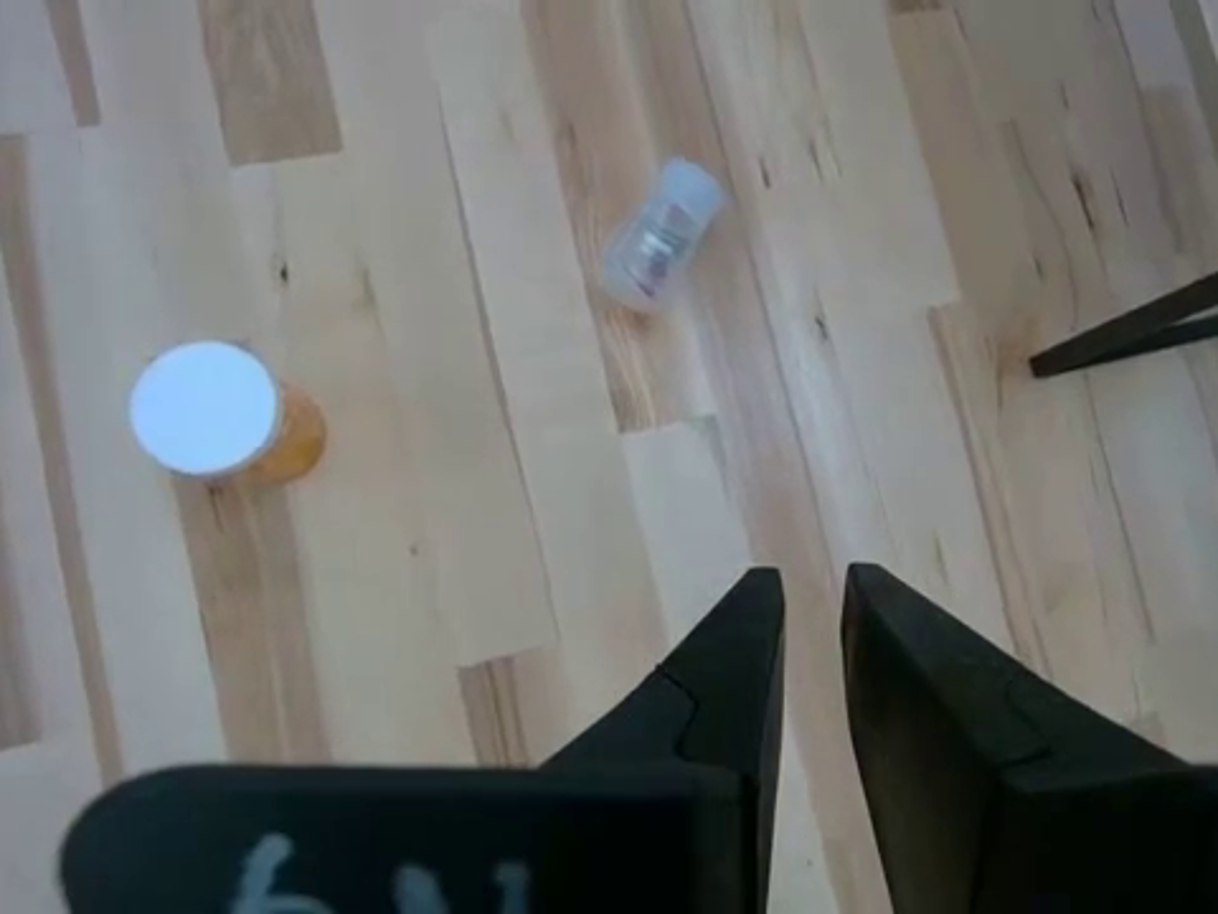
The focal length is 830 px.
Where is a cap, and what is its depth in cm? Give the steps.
Location: (204, 402)
Opposite edges: (154, 459), (255, 359)
Size in pixels = √((255 − 154)² + (459 − 359)²) = 142 px
Real size ≈ 4.5 cm
Depth = focal length × real size ÷ size in pixels = 830 × 4.5 ÷ 142 = 26.3 cm
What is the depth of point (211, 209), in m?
0.340
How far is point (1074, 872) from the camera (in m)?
0.047
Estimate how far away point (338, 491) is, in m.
0.337
